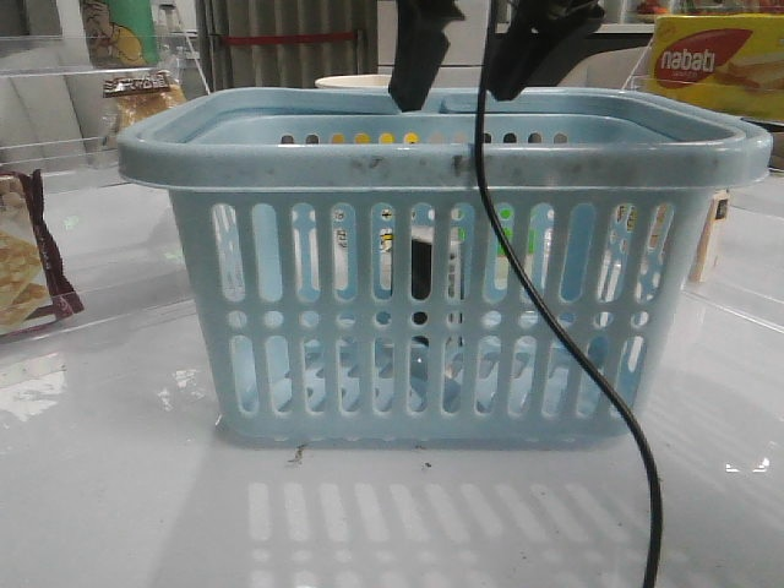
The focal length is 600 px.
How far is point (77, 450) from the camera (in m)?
0.359
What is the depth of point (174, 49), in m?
0.662
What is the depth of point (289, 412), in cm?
34.3
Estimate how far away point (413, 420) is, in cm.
34.4
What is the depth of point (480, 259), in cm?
29.6
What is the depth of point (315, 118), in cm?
46.3
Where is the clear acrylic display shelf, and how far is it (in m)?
(739, 262), 0.622 m
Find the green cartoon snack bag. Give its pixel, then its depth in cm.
(119, 33), 58.7 cm
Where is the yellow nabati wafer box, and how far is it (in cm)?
(733, 64), 58.6 cm
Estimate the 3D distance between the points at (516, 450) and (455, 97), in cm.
26.3
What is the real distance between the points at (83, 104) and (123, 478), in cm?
155.9
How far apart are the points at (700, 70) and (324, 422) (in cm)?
53.7
